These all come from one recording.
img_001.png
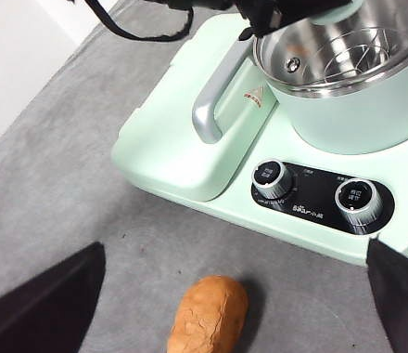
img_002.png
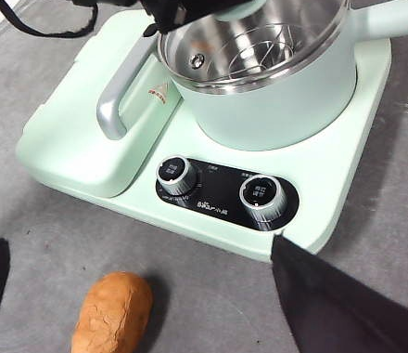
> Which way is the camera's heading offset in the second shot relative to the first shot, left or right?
right
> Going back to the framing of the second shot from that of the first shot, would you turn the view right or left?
right
